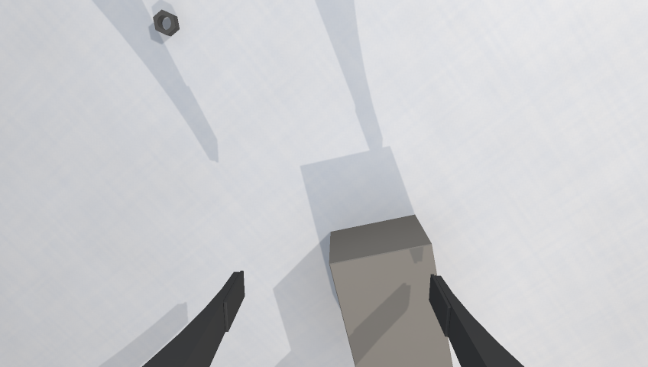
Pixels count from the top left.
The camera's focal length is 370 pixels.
**Which way should the end effector shift to line up with the block located at (388, 294), left or right?**
right

**Relative to my gripper, is the nut located at (159, 23) on the left or the right?**
left

**How much reach is still needed along the approach axis to get level with the surface at (437, 54)?**
approx. 1.8 in

**Tool tip moves 1 in along its heading. Still short of the nut located at (159, 23) afterwards?**
yes

**Horizontal and vertical move so the jaws point at the surface at (595, 286)?**
right by 5.6 in, down by 1.0 in

**Give the straight-line distance between the surface at (204, 115) and the tool tip.**
approx. 4.2 in

**Tell me the up/down offset of the block located at (388, 294) relative to the end effector's line of sight in the wrist image.**
down by 0.4 in

